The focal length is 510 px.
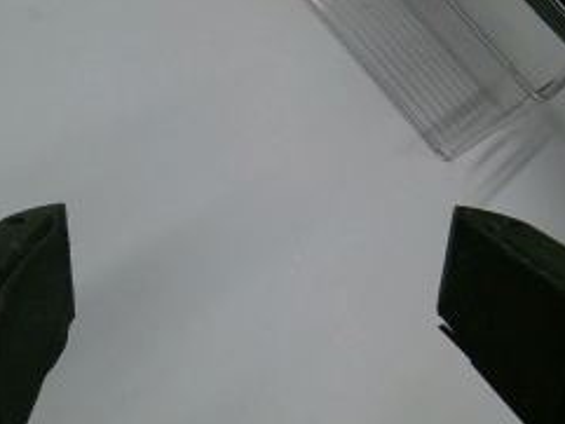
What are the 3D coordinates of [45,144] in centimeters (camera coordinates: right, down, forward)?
(-11.4, -3.3, 23.6)

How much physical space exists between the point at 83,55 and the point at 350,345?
0.209 meters

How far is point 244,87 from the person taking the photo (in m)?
0.309

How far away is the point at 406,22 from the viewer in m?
0.407

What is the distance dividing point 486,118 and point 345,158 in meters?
0.096

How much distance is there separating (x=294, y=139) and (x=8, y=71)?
0.160 metres

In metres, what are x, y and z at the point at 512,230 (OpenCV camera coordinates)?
(0.040, 0.003, 0.095)

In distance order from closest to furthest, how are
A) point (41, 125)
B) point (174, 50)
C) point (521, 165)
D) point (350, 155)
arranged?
1. point (41, 125)
2. point (174, 50)
3. point (350, 155)
4. point (521, 165)

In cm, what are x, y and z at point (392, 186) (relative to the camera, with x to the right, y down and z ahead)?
(6.7, -1.6, 32.8)

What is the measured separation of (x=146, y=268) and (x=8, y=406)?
0.165 meters

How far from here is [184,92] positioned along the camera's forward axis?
28.7cm

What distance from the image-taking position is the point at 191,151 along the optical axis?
27.2 cm

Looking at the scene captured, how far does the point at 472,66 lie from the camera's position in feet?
1.054

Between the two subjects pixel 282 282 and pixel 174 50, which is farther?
pixel 174 50

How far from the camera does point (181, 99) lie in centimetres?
28.4

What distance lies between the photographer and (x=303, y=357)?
0.819 ft

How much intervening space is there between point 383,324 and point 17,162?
8.00 inches

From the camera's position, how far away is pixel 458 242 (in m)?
0.100

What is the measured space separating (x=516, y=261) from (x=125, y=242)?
184 millimetres

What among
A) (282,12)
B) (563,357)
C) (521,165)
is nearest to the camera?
(563,357)

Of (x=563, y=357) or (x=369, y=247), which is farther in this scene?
(x=369, y=247)

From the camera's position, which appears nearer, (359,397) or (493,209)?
(359,397)

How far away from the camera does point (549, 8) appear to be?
0.363m
